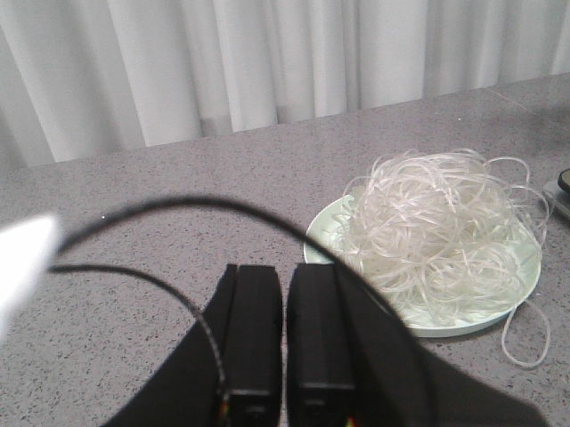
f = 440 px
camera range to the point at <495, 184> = 33.4 centimeters
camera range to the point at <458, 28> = 67.6 centimeters
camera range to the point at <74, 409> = 29.1 centimeters
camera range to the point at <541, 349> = 28.9 centimeters
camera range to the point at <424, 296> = 30.9 centimeters
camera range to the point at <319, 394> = 7.5 centimeters
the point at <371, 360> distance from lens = 7.3 centimeters
